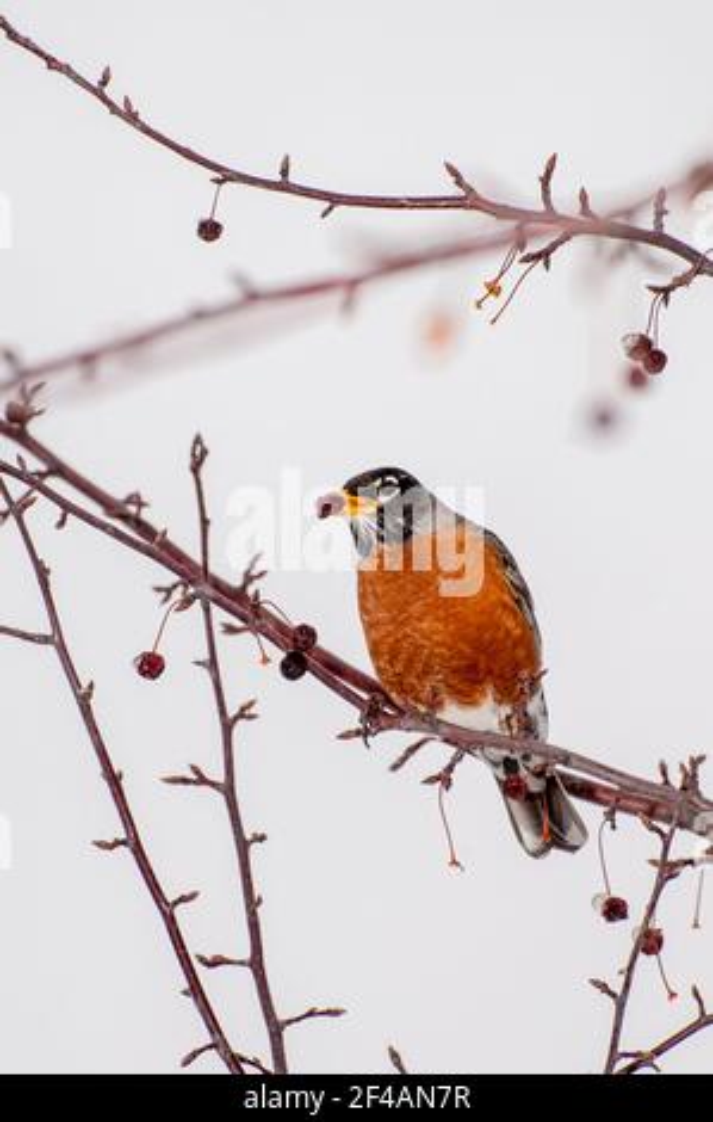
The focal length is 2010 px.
1. How wide should I open the fingers to get around the american robin? Don't use digits.
eight centimetres
2. Along the viewing direction, how far away is the american robin? Don't use digits.
one hundred centimetres
